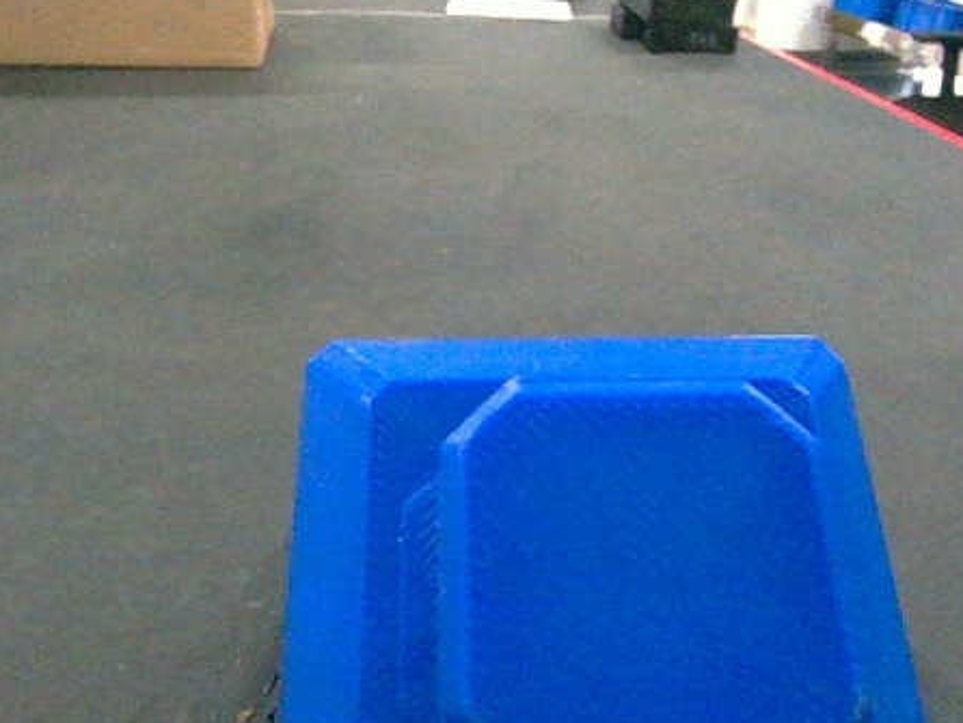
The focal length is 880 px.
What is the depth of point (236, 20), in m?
1.045
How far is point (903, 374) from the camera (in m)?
0.545
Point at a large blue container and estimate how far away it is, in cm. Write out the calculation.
Location: (590, 603)
Edge pixels: (290, 587), (892, 587)
Span in the image = 892 - 290 = 602 px
Physical span ≈ 4.5 cm
Distance from the camera = focal length * physical span / span in the image = 880 * 4.5 / 602 = 6.6 cm
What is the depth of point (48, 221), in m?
0.676
